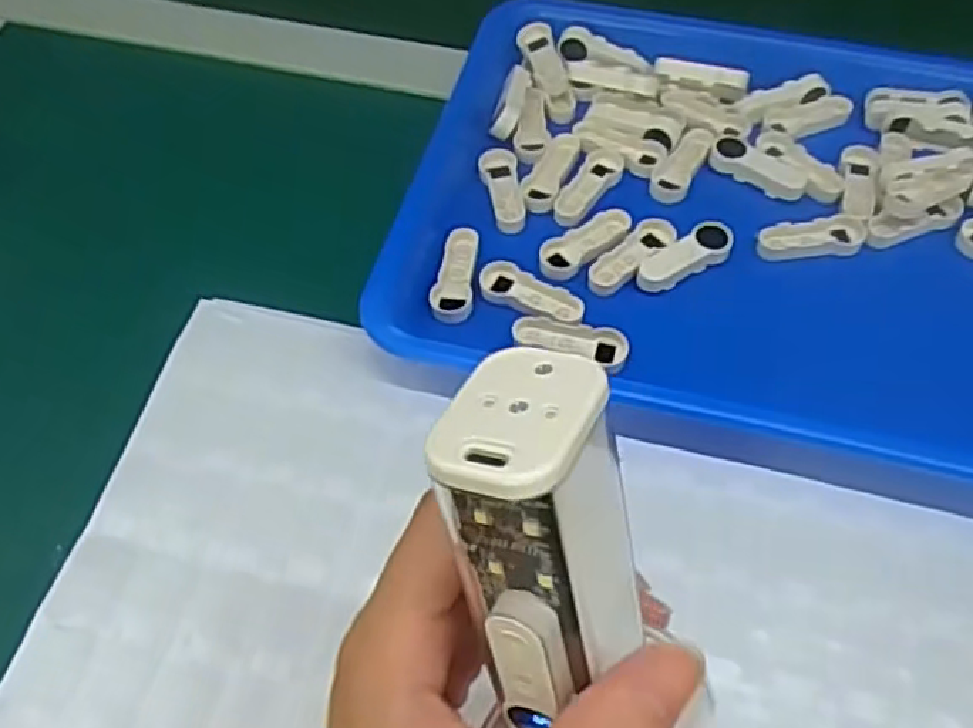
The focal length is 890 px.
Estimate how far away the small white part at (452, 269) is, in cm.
41.6
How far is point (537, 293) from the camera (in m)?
0.403
